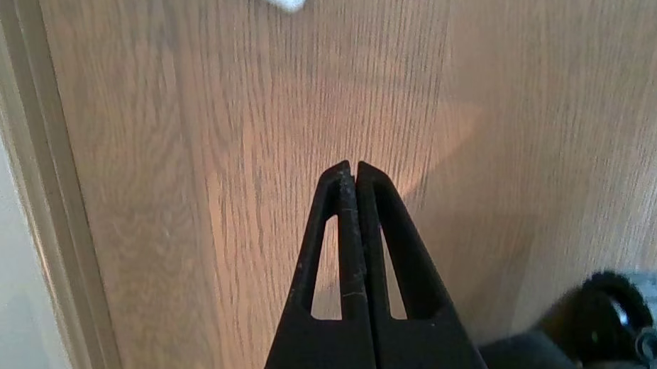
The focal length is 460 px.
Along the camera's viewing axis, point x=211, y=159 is 19 inches out.
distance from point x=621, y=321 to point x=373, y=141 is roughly 12 inches
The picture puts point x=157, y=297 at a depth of 21 inches.
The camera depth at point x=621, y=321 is 18 inches.
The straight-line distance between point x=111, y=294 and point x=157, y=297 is 2 inches.
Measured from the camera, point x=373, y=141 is 19 inches away.
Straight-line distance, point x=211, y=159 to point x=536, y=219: 14 inches.
